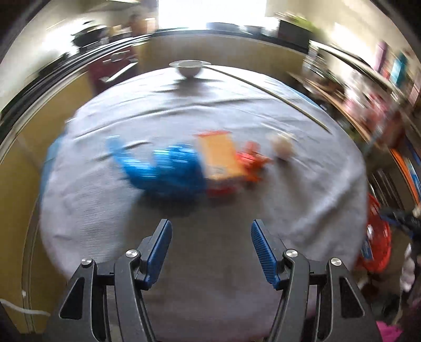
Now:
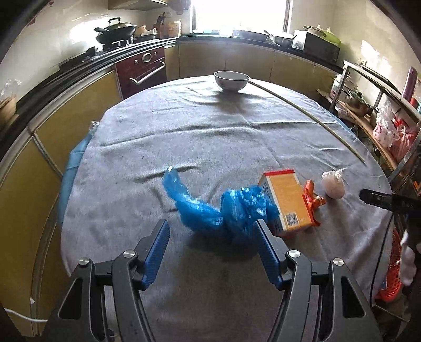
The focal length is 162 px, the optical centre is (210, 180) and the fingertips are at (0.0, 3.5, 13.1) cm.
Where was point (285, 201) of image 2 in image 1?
[215, 156]
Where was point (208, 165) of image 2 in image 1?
[158, 139]
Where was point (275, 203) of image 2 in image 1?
[205, 158]
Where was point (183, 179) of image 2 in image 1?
[136, 153]
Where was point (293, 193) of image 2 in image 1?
[225, 149]
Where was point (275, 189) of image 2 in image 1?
[207, 147]
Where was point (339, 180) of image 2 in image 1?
[285, 139]
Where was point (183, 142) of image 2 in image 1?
[139, 124]
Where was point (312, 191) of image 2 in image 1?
[256, 152]
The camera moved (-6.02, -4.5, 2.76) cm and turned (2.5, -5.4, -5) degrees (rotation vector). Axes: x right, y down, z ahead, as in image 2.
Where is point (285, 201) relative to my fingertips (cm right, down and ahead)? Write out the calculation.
In image 1: (215, 156)
Lens distortion: too large to triangulate
Depth ≈ 17.5 cm
Right of the camera ≈ 8.8 cm
Down from the camera ≈ 2.5 cm
Offset = (right, down, depth) − fingertips = (8.8, 2.5, 17.5) − (0.0, 3.5, 13.1) = (8.8, -1.0, 4.4) cm
Between the fingers? no
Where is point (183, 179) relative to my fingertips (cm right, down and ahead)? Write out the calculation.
In image 1: (136, 153)
Lens distortion: too large to triangulate
Depth ≈ 24.9 cm
Right of the camera = (x − centre x) × depth / focal length = (183 − 210) × 24.9 / 162 = -4.1 cm
Down from the camera = (y − centre y) × depth / focal length = (179 − 180) × 24.9 / 162 = -0.2 cm
Offset = (right, down, depth) − fingertips = (-4.1, -0.2, 24.9) − (0.0, 3.5, 13.1) = (-4.1, -3.7, 11.8) cm
Between the fingers? no
